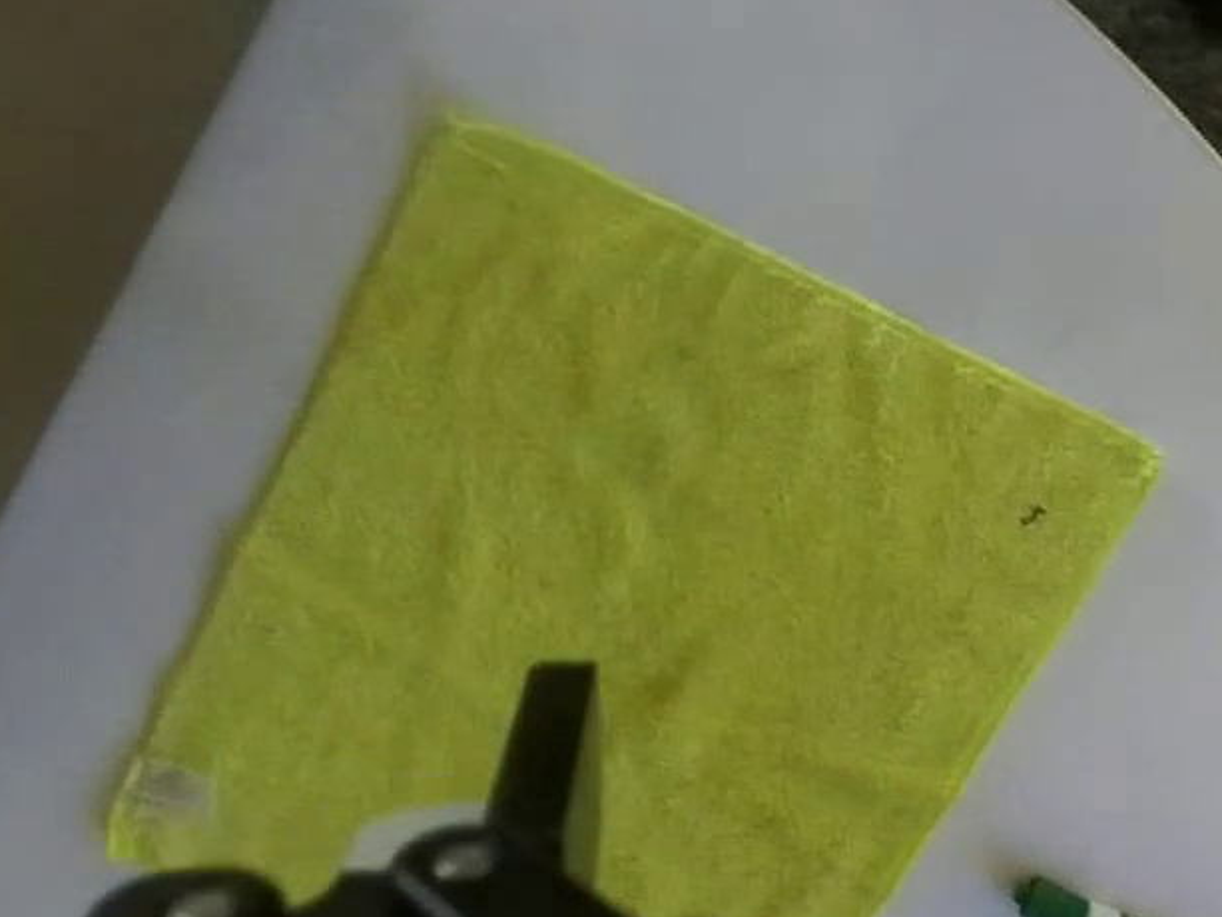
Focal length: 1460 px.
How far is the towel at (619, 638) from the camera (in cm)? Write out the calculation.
Physical span ≈ 31.6 cm
Edge pixels: (272, 472), (953, 799)
Apparent span = √((953 - 272)² + (799 - 472)²) = 755 px
Depth = focal length × physical span / apparent span = 1460 × 31.6 / 755 = 61.1 cm
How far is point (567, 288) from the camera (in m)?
0.59
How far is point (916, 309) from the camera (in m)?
0.57
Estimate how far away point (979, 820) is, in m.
0.58
